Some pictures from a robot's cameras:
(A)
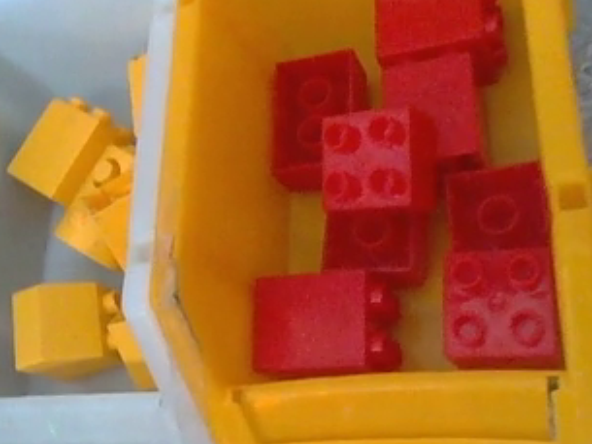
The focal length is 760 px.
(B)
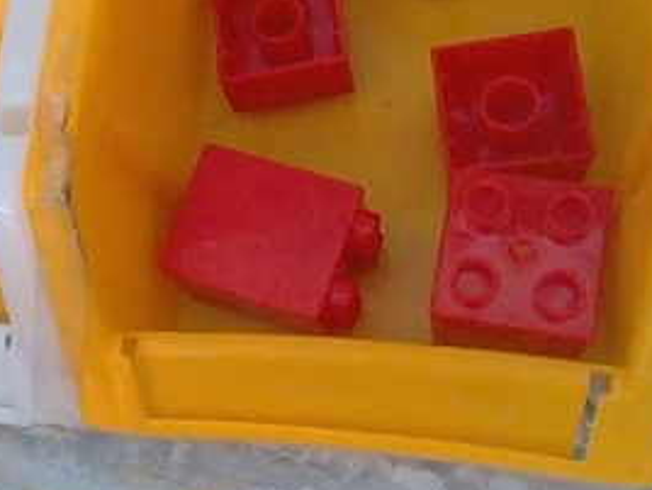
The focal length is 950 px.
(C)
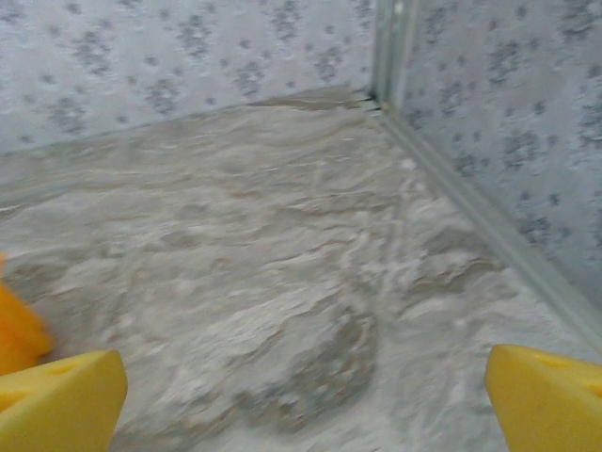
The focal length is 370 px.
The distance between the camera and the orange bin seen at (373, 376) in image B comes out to 7.6 inches.
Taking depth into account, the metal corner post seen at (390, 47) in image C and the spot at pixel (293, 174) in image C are 9.8 inches apart.
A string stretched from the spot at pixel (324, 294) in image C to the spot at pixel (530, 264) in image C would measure 7.1 inches.
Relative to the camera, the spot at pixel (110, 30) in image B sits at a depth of 7.5 inches.
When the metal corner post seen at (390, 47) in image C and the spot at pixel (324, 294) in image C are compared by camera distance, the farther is the metal corner post seen at (390, 47) in image C.
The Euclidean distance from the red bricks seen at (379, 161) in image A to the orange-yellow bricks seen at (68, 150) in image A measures 5.6 inches.
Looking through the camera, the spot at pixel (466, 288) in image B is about 7.8 inches away.
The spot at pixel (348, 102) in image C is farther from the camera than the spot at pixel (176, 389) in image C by 10.2 inches.
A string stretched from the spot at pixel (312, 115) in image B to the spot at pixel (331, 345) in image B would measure 3.1 inches.
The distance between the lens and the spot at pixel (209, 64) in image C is 18.3 inches.
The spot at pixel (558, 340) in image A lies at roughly 8.2 inches from the camera.
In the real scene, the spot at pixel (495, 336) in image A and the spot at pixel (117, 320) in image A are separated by 6.2 inches, point to point.
